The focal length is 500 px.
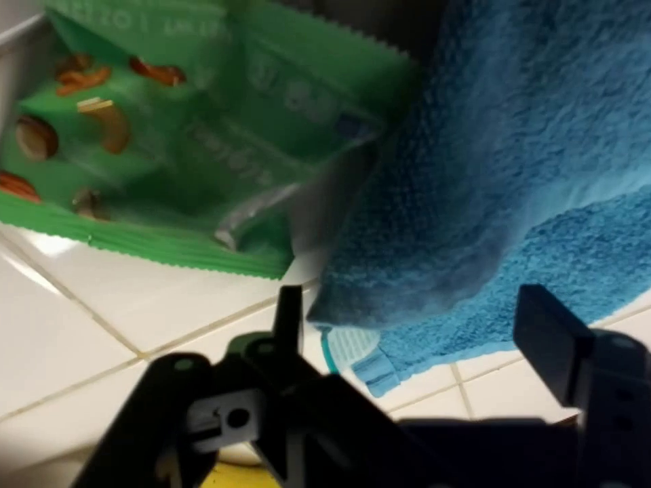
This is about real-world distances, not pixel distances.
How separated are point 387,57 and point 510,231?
0.204ft

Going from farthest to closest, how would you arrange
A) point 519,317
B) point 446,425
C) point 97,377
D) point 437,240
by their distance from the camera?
1. point 97,377
2. point 519,317
3. point 437,240
4. point 446,425

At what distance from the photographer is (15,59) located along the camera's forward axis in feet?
0.384

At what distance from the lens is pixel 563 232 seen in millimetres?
176

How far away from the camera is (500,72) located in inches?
4.39

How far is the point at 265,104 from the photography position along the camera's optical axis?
0.109m

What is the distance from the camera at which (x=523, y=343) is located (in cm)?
15.8

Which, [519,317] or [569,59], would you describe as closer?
[569,59]

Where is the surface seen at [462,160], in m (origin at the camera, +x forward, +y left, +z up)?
(0.119, -0.033, 0.020)

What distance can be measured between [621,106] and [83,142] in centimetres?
13.0

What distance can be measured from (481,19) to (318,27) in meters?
0.035

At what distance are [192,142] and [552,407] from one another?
28.0 cm

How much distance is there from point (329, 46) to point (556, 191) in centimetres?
7.7

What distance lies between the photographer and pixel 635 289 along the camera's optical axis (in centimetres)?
19.5

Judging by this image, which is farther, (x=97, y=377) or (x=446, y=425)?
(x=97, y=377)

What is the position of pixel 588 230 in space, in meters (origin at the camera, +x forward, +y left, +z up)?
(0.177, -0.093, 0.005)

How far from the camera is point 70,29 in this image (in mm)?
104

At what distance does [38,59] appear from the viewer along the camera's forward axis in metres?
0.118

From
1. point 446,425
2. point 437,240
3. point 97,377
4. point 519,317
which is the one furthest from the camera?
point 97,377

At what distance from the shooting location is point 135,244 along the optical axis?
14.0cm

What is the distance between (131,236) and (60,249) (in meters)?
0.035

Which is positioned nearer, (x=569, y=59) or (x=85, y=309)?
(x=569, y=59)

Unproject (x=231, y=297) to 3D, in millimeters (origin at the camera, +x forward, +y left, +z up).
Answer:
(184, 35, -20)
